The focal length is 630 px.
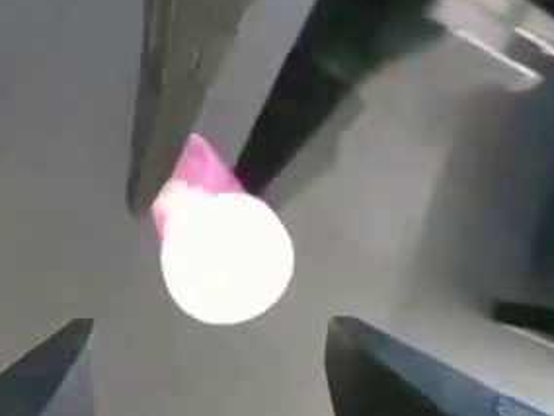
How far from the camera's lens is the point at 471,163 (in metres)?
0.316

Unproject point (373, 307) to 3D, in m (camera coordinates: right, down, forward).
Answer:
(0.041, 0.044, 0.288)

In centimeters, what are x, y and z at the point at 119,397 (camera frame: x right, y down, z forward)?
(-5.9, 7.1, 22.9)

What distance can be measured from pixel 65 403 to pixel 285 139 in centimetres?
10.3

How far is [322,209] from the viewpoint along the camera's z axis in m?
0.276

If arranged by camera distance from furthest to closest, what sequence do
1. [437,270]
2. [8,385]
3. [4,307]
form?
[437,270] → [4,307] → [8,385]

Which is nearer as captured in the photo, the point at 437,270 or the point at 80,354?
the point at 80,354

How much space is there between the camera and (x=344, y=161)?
282 mm

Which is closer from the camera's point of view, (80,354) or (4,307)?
(80,354)

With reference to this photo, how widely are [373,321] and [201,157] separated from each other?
15.4 centimetres

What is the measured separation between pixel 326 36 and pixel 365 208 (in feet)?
0.428

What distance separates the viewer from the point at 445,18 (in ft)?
0.448

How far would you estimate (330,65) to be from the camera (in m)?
0.160

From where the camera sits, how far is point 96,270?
22.6cm

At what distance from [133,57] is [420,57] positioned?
0.423 ft

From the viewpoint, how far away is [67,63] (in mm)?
224

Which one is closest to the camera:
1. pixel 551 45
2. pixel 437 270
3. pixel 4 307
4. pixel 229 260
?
pixel 229 260

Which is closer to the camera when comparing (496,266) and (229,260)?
(229,260)

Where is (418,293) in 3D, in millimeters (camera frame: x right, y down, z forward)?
(63, 39, 300)

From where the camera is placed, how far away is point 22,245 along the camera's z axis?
213 mm

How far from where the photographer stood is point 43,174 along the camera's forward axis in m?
0.218

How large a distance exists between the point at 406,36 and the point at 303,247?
140 millimetres

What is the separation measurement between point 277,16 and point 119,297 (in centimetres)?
13.1
